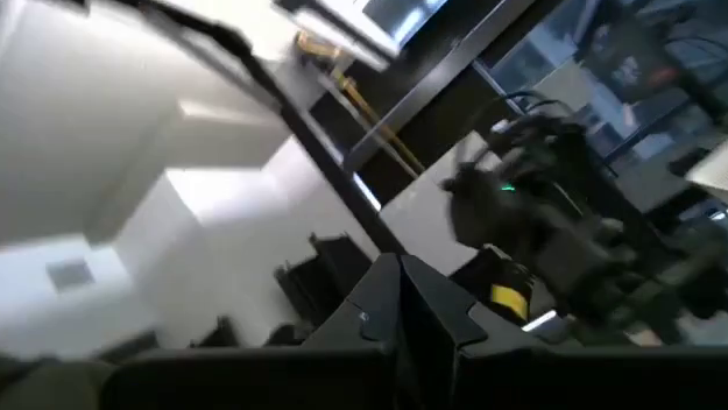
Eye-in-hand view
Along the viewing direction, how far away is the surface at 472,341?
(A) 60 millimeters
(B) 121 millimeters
(A)
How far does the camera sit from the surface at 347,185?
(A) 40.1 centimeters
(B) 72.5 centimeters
(B)
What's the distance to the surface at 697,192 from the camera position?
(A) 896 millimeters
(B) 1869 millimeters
(A)
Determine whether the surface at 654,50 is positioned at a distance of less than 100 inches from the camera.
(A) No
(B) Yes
(B)
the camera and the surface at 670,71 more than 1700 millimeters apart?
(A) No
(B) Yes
(A)
